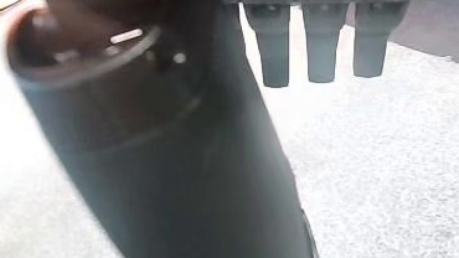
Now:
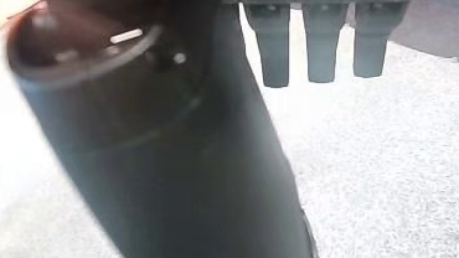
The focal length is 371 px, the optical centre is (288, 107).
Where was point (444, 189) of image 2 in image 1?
[435, 186]
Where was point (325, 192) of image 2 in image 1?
[318, 189]
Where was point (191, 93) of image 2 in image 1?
on the gripper
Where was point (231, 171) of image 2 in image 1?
on the gripper
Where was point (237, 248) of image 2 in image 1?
on the gripper
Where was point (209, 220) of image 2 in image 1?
on the gripper
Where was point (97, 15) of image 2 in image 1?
on the gripper
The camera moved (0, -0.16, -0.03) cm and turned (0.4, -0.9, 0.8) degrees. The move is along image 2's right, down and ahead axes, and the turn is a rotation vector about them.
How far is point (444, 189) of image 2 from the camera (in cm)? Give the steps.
Same point in image 1: (435, 186)
Lens distortion: small
With the camera's turn undone = (435, 186) rotated by (-0.4, 0.9, -0.8) degrees = (443, 187)
Parallax in y = 187 − 189 = -2 px, too small to triangulate
Estimated depth ≈ 47.6 cm
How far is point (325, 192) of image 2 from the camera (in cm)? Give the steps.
Same point in image 1: (318, 189)
Lens distortion: small
With the camera's turn undone = (318, 189) rotated by (-0.4, 0.9, -0.8) degrees = (325, 191)
Parallax in y = 191 − 192 = -1 px, too small to triangulate
Estimated depth ≈ 55.6 cm
